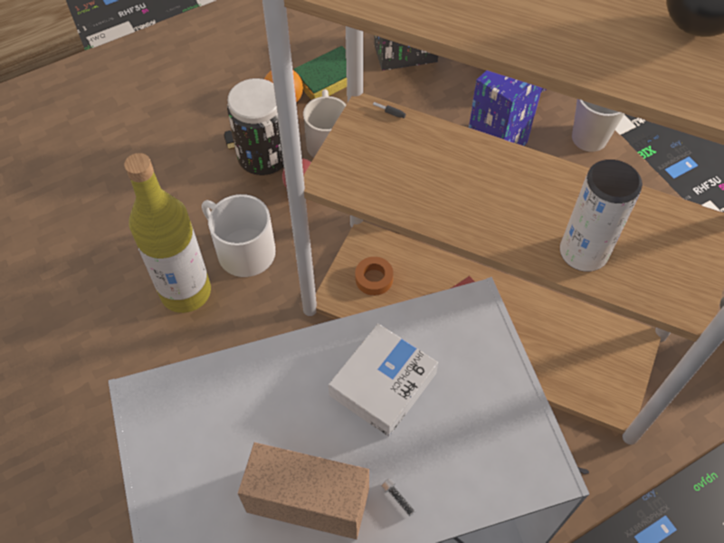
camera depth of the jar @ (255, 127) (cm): 122.3
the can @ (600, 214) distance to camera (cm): 79.6
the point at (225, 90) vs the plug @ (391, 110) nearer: plug @ (391, 110)
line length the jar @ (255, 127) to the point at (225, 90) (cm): 23.9
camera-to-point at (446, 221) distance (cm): 92.3
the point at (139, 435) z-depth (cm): 79.9
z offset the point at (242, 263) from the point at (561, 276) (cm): 31.2
